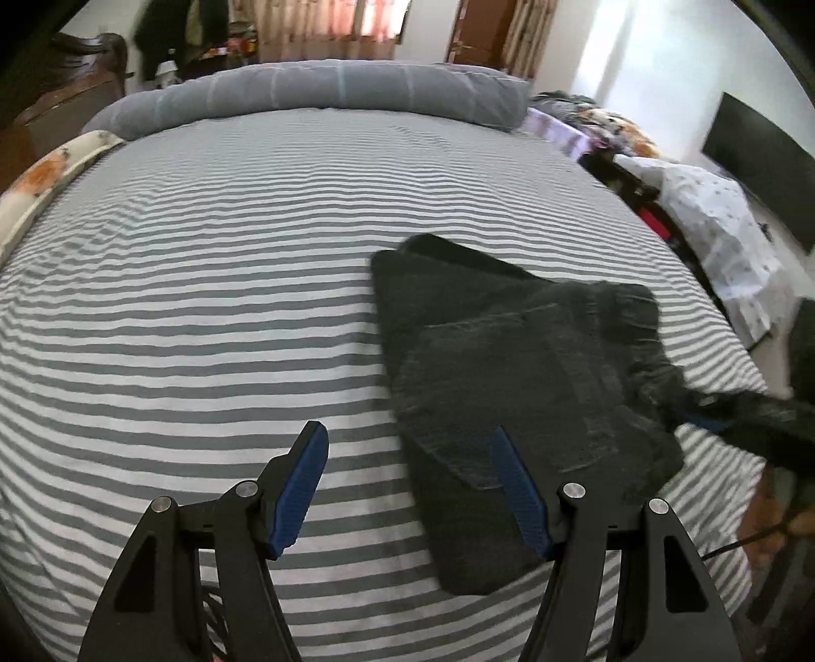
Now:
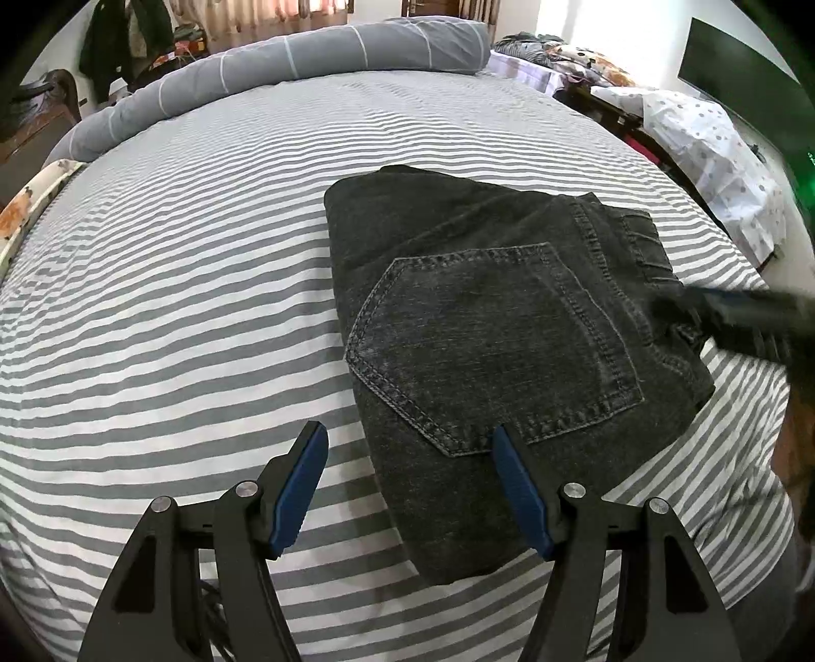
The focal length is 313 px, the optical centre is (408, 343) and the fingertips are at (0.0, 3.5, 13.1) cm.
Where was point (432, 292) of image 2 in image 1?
[458, 356]
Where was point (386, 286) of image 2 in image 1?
[420, 350]
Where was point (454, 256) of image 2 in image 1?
[477, 323]
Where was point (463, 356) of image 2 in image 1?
[479, 410]
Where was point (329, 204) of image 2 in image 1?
[377, 270]
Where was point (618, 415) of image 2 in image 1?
[597, 462]
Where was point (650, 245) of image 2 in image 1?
[648, 331]
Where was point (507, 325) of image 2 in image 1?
[516, 384]
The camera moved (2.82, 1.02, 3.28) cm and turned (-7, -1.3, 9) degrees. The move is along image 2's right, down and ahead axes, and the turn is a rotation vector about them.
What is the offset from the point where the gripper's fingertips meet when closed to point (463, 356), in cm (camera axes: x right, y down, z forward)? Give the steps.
Same point in image 1: (479, 410)
Lens distortion: too large to triangulate
Depth ≈ 13.5 cm
Right of the camera = (x − centre x) × depth ÷ focal length = (463 − 408) × 13.5 ÷ 313 = 2.4 cm
Down from the camera = (y − centre y) × depth ÷ focal length = (356 − 343) × 13.5 ÷ 313 = 0.6 cm
Offset = (right, down, depth) − fingertips = (2.4, 0.6, 13.5) − (0.0, 3.5, 13.1) = (2.4, -2.9, 0.4) cm
Would the fingertips close on that exact spot? no
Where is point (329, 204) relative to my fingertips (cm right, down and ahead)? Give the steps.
Same point in image 1: (377, 270)
Lens distortion: too large to triangulate
Depth ≈ 18.8 cm
Right of the camera ≈ -5.2 cm
Down from the camera ≈ -9.2 cm
Offset = (right, down, depth) − fingertips = (-5.2, -9.2, 18.8) − (0.0, 3.5, 13.1) = (-5.2, -12.7, 5.7) cm
Would the fingertips close on that exact spot? no
